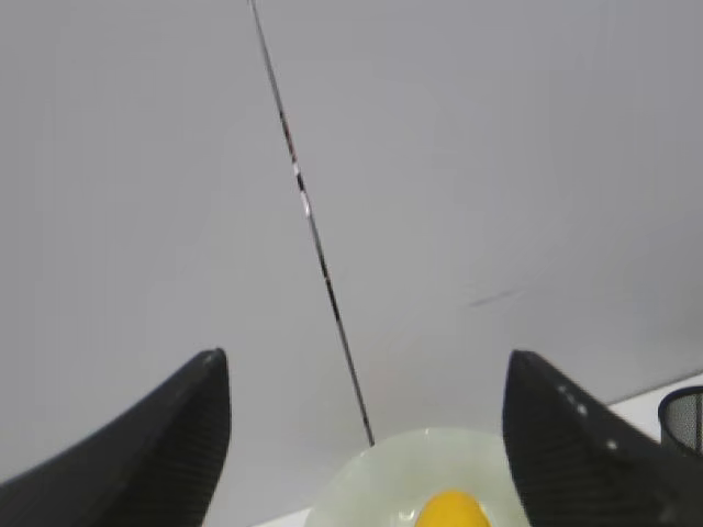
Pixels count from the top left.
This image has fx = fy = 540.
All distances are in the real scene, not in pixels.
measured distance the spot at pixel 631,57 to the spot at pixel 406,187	9 in
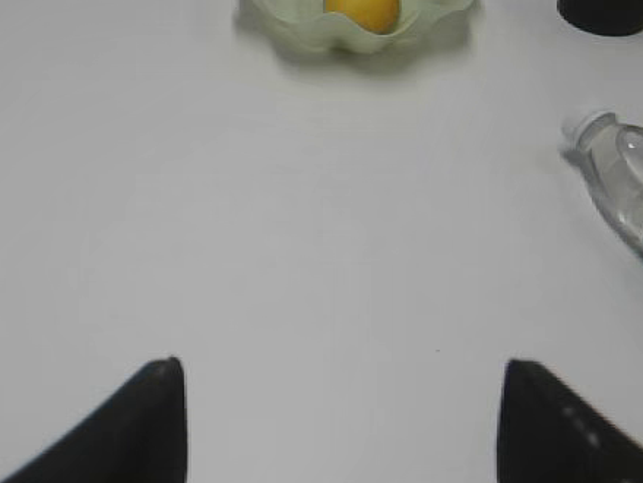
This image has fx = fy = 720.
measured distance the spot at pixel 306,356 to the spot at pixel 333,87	9 in
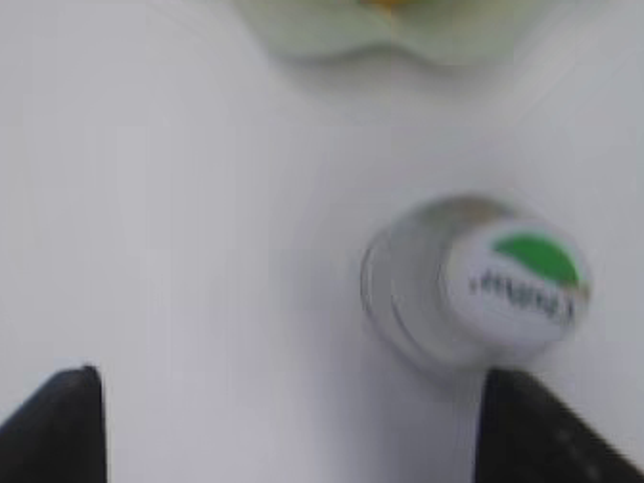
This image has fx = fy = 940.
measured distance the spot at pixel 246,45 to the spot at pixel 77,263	5 in
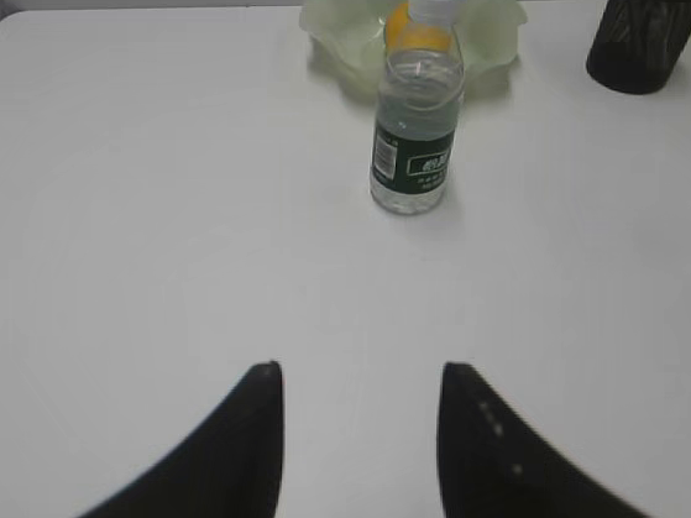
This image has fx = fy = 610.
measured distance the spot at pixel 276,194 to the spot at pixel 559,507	17 in
